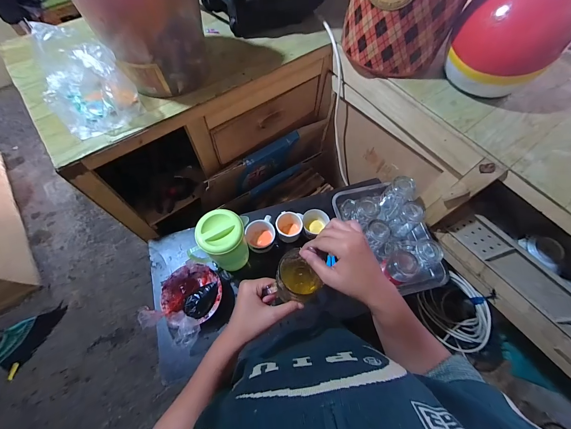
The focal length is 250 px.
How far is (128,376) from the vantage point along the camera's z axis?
1.305 m

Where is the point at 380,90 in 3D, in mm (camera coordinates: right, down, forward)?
(270, -351, 713)

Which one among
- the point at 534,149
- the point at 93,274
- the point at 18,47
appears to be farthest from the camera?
the point at 93,274

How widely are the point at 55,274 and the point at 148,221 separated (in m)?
1.182

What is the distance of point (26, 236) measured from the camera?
1.580 m

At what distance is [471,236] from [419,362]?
626mm

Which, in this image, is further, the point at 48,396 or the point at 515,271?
the point at 48,396

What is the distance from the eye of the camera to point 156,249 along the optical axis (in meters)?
0.766

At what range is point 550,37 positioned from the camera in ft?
1.675

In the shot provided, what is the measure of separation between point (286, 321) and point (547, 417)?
1352mm

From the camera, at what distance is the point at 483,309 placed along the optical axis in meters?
0.834

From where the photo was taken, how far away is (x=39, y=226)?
162.5 centimetres

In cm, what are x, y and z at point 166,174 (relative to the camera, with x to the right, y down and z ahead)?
(-39.4, -13.4, 83.1)

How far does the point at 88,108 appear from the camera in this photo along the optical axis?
0.562 metres

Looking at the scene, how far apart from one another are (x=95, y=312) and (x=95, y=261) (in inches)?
12.12

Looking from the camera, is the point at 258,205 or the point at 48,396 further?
the point at 48,396

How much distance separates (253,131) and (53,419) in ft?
5.488

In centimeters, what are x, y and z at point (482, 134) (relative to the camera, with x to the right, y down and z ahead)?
(47.4, -19.1, 60.3)

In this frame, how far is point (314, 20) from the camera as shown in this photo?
0.772 meters

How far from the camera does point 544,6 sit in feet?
1.619

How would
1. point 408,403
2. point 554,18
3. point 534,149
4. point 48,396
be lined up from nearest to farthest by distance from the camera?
point 408,403
point 554,18
point 534,149
point 48,396

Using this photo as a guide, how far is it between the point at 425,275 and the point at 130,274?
1.571 m
